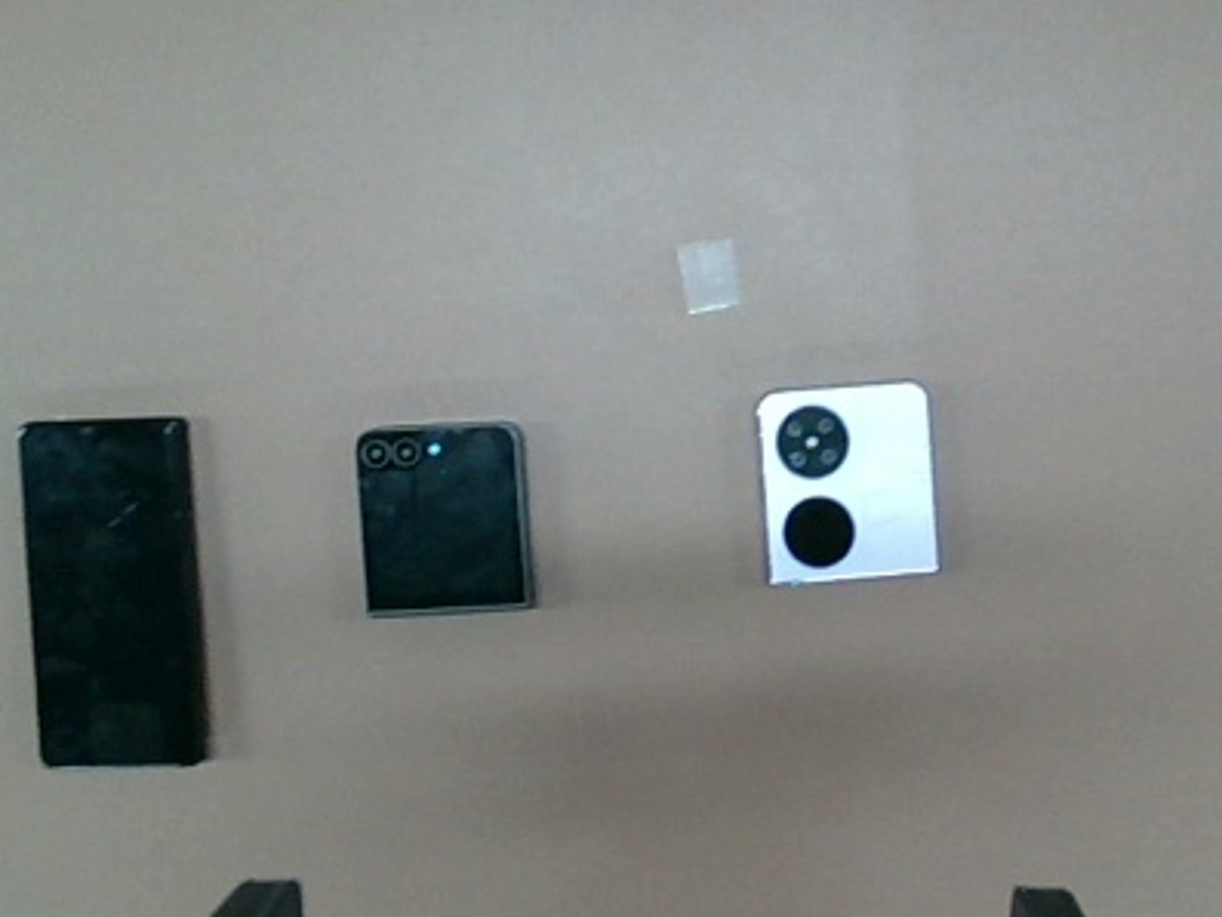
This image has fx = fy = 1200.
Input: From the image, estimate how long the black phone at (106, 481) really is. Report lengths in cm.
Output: Roughly 15.5 cm at its longest.
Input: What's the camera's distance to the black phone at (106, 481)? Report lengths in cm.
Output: It's about 52.3 cm away.
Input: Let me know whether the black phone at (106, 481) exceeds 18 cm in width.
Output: Nope.
